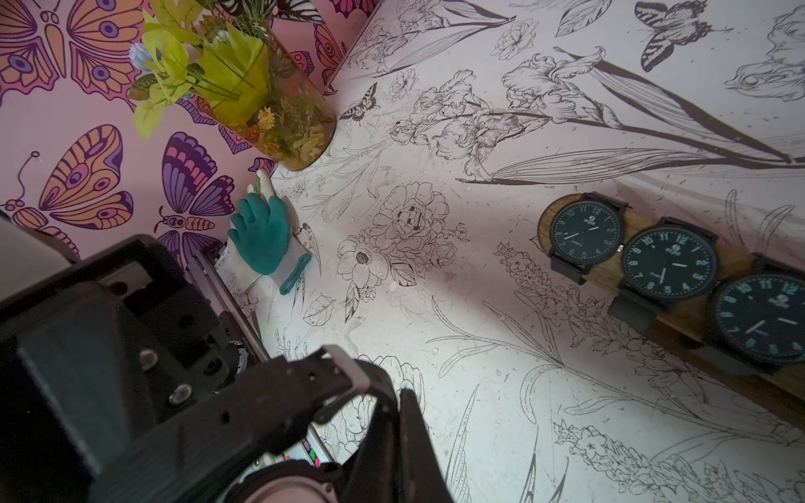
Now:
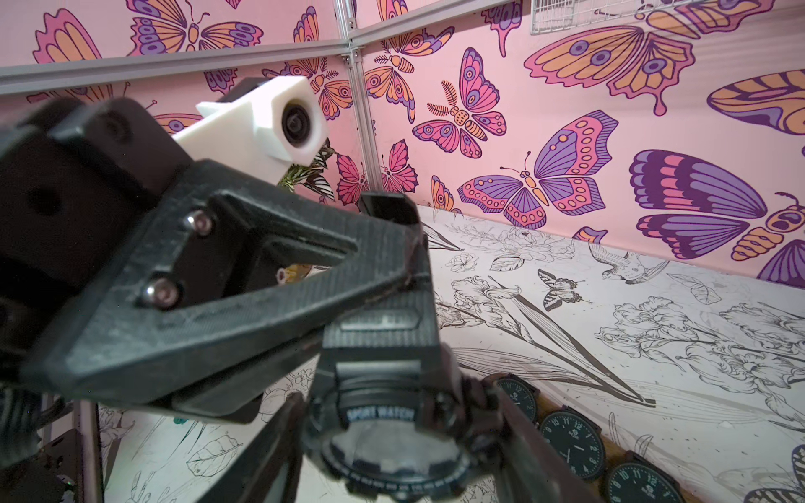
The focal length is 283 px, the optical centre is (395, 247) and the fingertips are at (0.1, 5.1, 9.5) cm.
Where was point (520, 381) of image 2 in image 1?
[599, 200]
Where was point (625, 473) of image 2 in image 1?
[747, 286]
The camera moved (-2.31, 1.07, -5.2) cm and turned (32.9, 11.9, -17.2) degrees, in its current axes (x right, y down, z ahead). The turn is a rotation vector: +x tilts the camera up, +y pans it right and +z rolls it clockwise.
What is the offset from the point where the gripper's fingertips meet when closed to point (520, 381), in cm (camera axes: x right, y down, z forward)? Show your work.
Same point in image 1: (599, 200)
Lens distortion: small, but non-square pixels can throw off triangulation
Depth by eye ≈ 23.3 cm
Right of the camera ≈ 10.3 cm
Down from the camera ≈ 10.3 cm
Offset = (right, down, depth) − fingertips = (10.3, 10.3, 23.3) − (0.1, 5.1, 9.5) = (10.2, 5.2, 13.8) cm
If I closed now, would that point be between the fingertips? no
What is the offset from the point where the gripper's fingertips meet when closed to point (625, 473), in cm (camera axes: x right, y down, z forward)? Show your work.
Same point in image 1: (747, 286)
Lens distortion: small, but non-square pixels can throw off triangulation
Depth by eye ≈ 17.5 cm
Right of the camera ≈ 14.3 cm
Down from the camera ≈ 13.1 cm
Offset = (right, down, depth) − fingertips = (14.3, 13.1, 17.5) − (0.1, 5.1, 9.5) = (14.2, 8.0, 8.0) cm
If I closed now, would that point be between the fingertips? no
